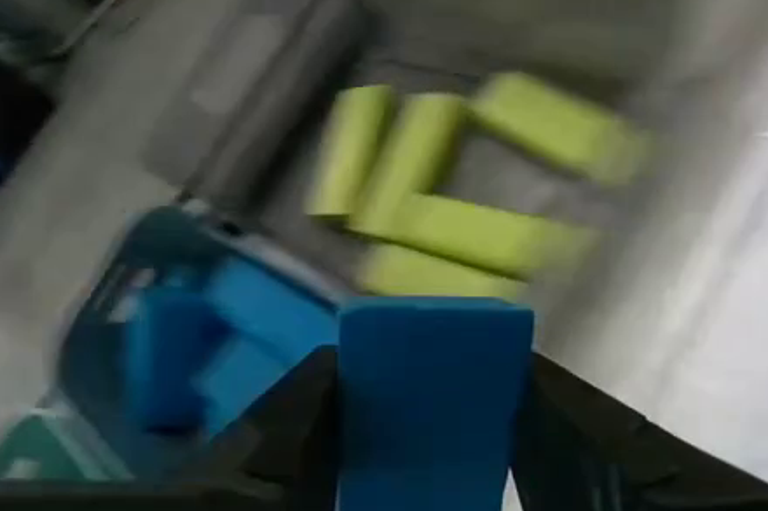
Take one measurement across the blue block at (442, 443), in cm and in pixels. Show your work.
Actual span ~ 2.7 cm
Endpoints: (342, 443), (510, 443)
Span in pixels = 510 - 342 = 168 px
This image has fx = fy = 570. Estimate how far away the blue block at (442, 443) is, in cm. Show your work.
Distance = focal length * actual span / span in pixels = 570 * 2.7 / 168 = 9.2 cm
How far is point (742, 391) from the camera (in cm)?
18.6
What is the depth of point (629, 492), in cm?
6.0
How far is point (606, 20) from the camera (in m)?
0.245
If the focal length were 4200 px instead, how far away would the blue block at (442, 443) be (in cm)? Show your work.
Distance = focal length * actual span / span in pixels = 4200 * 2.7 / 168 = 67.5 cm
